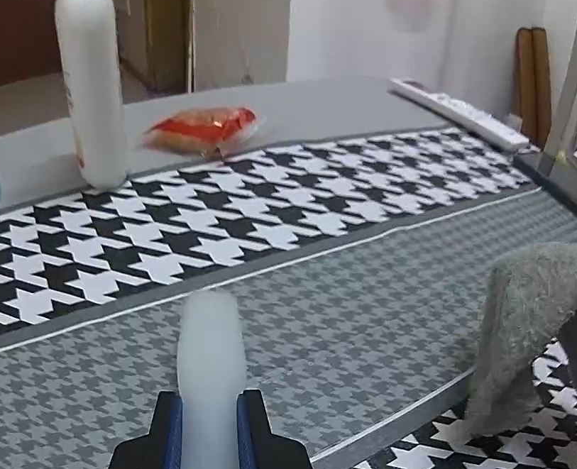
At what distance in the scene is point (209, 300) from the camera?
160 mm

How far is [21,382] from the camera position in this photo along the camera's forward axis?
0.515 ft

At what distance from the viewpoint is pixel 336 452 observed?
0.154m

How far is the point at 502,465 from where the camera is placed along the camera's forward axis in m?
0.154

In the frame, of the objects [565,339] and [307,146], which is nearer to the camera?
[565,339]

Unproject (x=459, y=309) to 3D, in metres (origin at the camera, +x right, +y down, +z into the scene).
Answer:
(0.096, 0.038, 0.228)

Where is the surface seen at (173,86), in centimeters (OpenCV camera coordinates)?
(-71.6, -98.7, 269.5)

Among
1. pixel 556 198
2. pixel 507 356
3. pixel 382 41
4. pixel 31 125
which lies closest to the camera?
pixel 507 356

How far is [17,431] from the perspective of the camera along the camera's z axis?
138 mm

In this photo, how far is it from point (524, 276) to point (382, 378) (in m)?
0.080

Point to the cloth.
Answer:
[526,318]

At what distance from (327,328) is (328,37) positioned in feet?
4.450

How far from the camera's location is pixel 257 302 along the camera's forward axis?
0.215m

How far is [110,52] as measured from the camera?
239 millimetres

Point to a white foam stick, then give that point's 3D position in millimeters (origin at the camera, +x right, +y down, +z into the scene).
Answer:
(210,358), at (-24, 38, 129)

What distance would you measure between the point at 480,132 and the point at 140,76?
2.892 metres

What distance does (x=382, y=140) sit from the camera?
40.2cm

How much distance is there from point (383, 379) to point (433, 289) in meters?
0.074

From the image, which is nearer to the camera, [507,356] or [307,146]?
[507,356]
